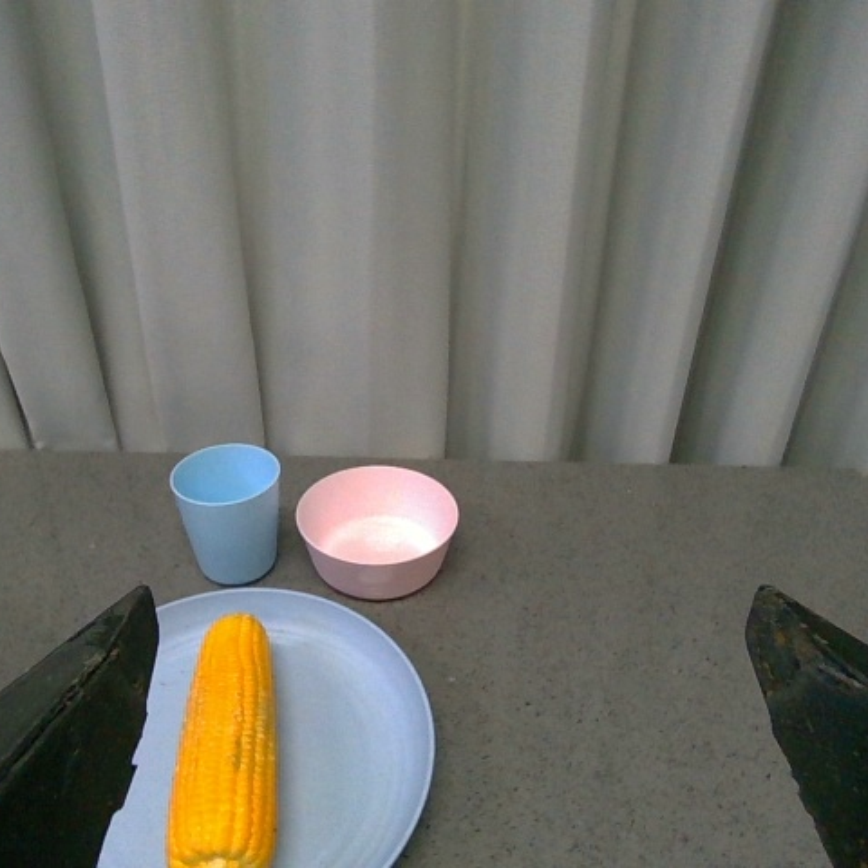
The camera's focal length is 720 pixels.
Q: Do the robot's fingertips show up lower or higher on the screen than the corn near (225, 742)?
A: Higher
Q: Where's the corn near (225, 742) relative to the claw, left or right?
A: Left
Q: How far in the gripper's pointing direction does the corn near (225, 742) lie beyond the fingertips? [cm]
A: Approximately 15.5 centimeters
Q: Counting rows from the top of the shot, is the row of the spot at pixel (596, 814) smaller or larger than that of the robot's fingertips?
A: Larger
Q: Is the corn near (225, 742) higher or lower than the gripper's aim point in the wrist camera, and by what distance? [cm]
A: 23.4 centimeters down
